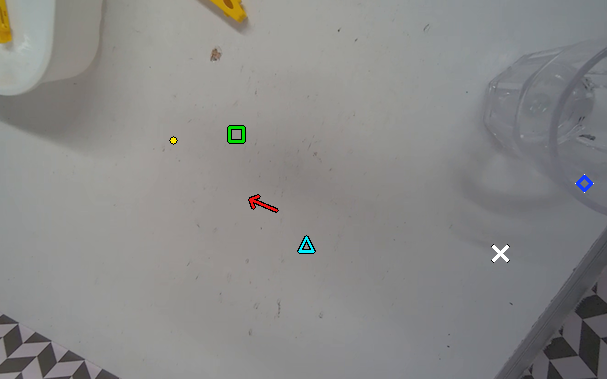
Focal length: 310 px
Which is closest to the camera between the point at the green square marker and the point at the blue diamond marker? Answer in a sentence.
In the depth comparison of the point at the green square marker and the point at the blue diamond marker, the closer one is the point at the blue diamond marker.
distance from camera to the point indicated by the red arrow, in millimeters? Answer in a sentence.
Relative to the camera, the point indicated by the red arrow sits at a depth of 288 mm.
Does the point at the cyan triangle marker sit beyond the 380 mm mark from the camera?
No
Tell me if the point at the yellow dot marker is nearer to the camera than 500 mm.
Yes
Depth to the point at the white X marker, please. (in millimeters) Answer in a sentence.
The point at the white X marker has a depth from the camera of 269 mm.
